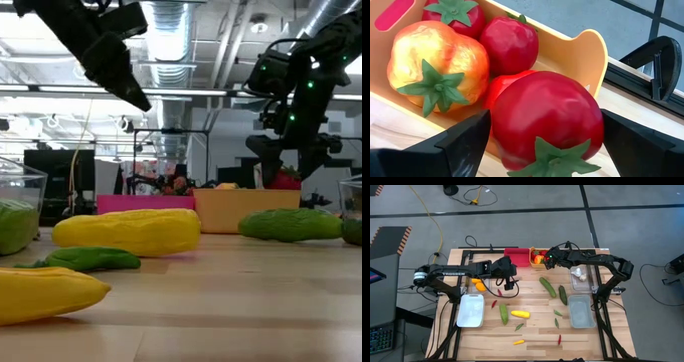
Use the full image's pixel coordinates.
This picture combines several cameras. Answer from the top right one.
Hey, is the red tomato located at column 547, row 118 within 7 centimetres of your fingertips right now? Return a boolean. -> true
